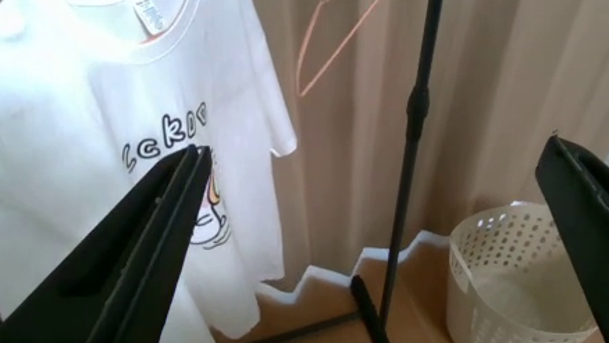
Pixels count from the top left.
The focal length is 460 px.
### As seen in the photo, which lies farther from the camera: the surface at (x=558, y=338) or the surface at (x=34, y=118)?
the surface at (x=558, y=338)

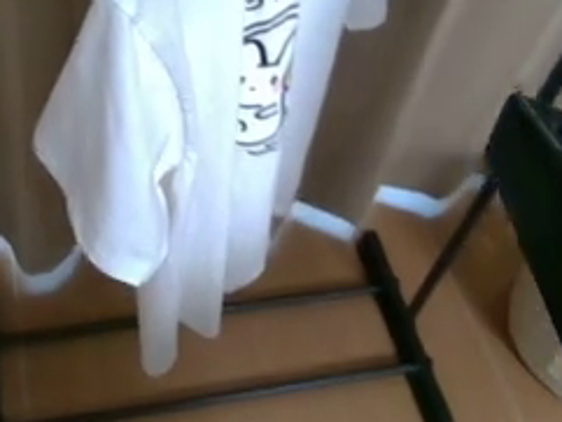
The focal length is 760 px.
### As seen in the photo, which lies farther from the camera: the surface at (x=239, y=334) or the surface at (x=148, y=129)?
the surface at (x=239, y=334)

